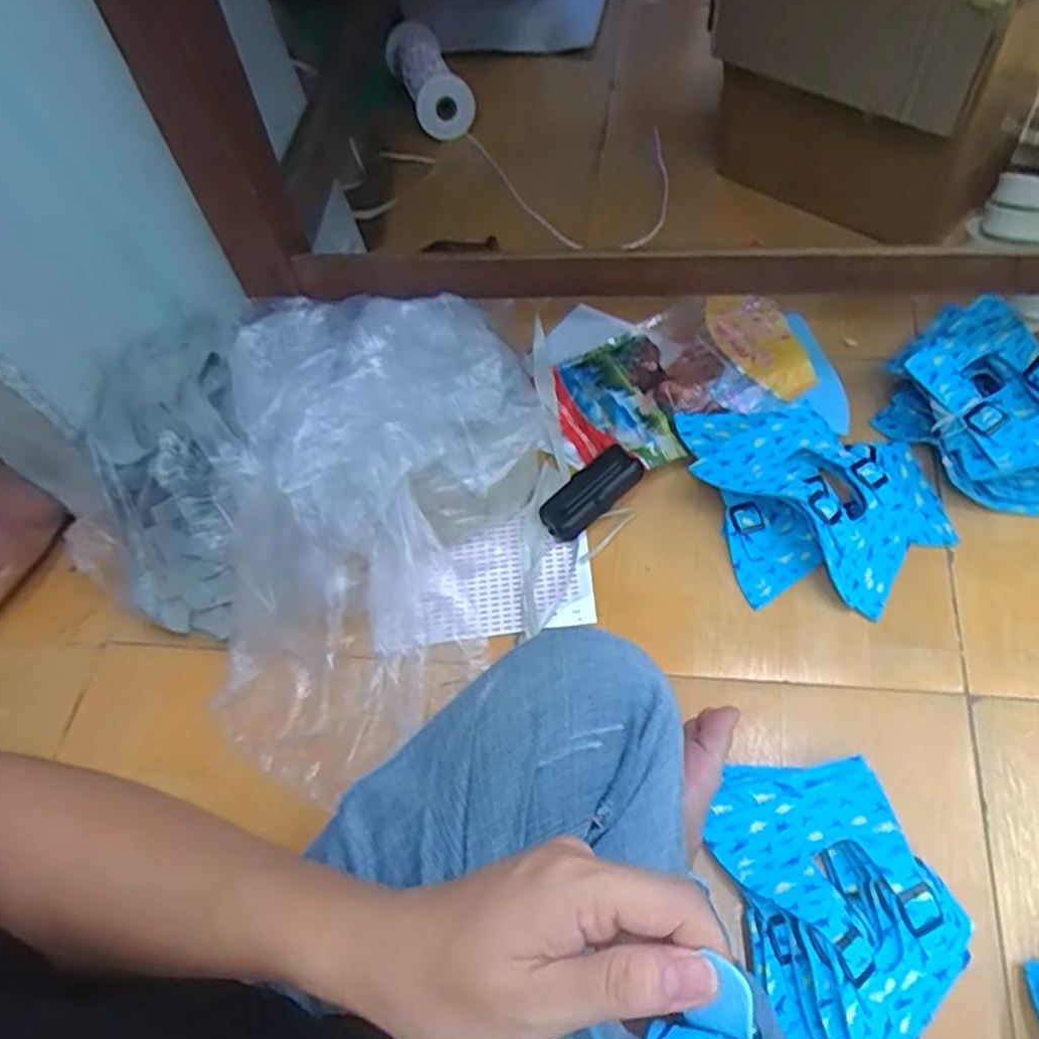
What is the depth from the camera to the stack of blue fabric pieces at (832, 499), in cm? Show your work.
Edges: (674, 418), (956, 541)
Real size across the view ≈ 29.5 cm
Size in the image = √((956 - 674)² + (541 - 418)²) = 308 px
Focal length ≈ 730 px
Depth = focal length · real size / size in the image = 730 · 29.5 / 308 = 69.9 cm
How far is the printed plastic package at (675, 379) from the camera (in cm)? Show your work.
Edges: (554, 394), (814, 369)
Real size across the view ≈ 28.2 cm
Size in the image = √((814 - 554)² + (394 - 369)²) = 261 px
Depth = focal length · real size / size in the image = 730 · 28.2 / 261 = 78.9 cm
